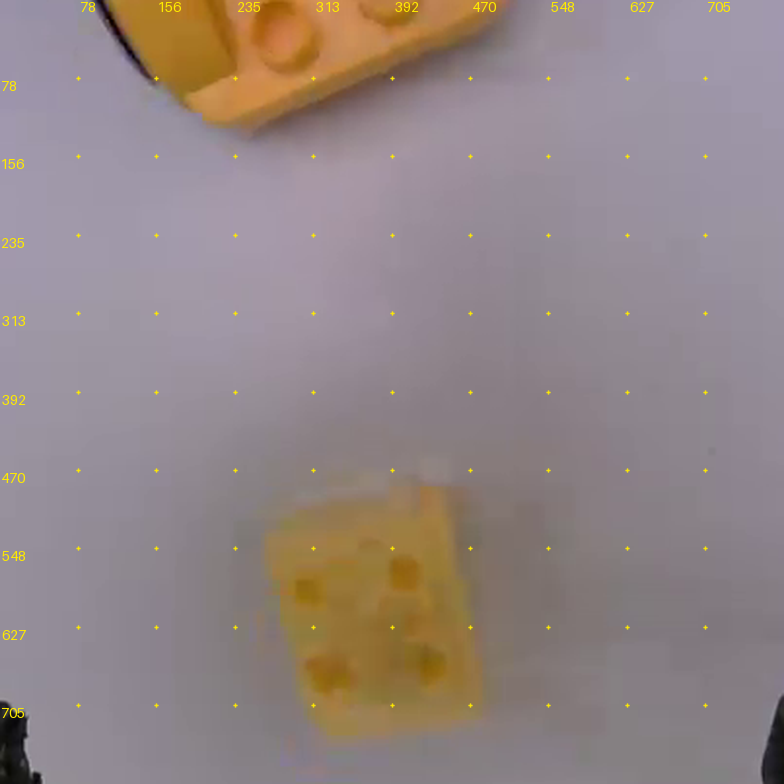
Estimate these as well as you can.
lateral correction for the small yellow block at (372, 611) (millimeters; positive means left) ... 4
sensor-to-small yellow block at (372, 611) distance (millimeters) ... 130
